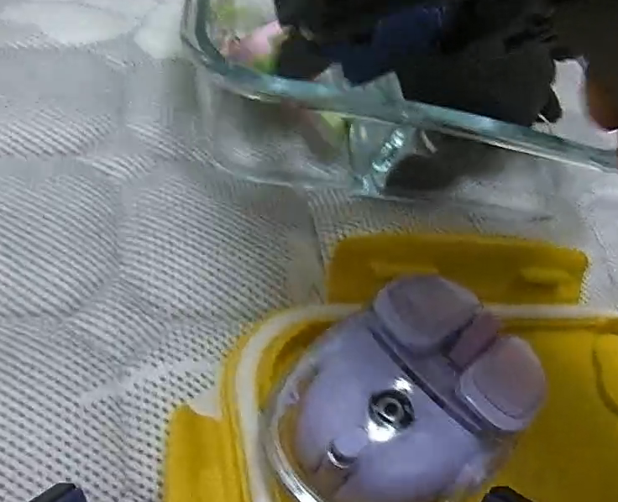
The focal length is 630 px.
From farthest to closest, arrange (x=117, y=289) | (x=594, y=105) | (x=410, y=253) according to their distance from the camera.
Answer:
(x=410, y=253)
(x=117, y=289)
(x=594, y=105)

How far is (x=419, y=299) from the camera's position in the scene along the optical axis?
17.8 cm

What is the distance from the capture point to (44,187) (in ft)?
0.69

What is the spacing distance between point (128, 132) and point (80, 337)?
9.4 centimetres

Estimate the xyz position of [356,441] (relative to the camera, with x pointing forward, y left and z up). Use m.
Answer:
(0.151, -0.012, -0.047)

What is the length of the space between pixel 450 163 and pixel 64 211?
168mm

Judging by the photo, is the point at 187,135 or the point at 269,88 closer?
the point at 269,88

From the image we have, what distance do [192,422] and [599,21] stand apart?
0.457 ft

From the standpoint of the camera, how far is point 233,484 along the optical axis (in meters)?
0.16

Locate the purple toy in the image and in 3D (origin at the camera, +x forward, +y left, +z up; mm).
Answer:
[406, 405], at (155, -25, -39)

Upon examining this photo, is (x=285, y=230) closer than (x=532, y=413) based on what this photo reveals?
No

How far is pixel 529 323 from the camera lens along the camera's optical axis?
22.8 centimetres

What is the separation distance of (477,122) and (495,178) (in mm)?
76

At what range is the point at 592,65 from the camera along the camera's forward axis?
0.13 m

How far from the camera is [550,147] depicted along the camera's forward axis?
0.23m

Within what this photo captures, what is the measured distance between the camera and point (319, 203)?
0.796 feet

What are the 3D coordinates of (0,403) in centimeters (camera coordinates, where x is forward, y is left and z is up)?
(15.9, 8.8, -4.1)

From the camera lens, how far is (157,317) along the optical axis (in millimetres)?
192
